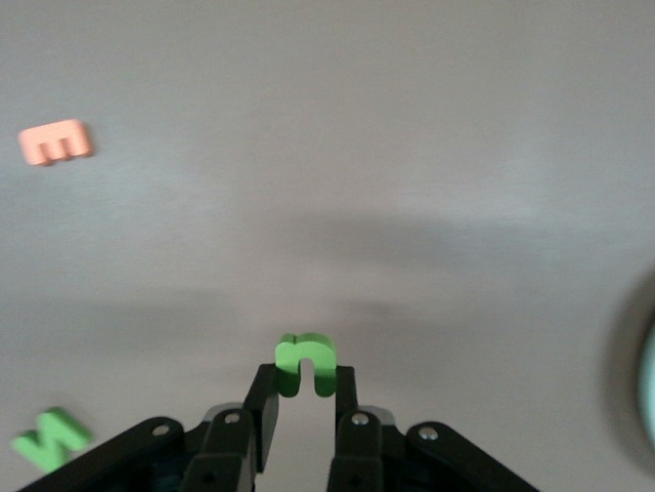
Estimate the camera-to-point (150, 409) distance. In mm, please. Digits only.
252

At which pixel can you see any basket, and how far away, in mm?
No basket in view

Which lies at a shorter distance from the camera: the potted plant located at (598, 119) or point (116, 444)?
Can't see any potted plant

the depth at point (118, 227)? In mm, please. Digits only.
238

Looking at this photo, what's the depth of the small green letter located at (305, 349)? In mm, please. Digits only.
146

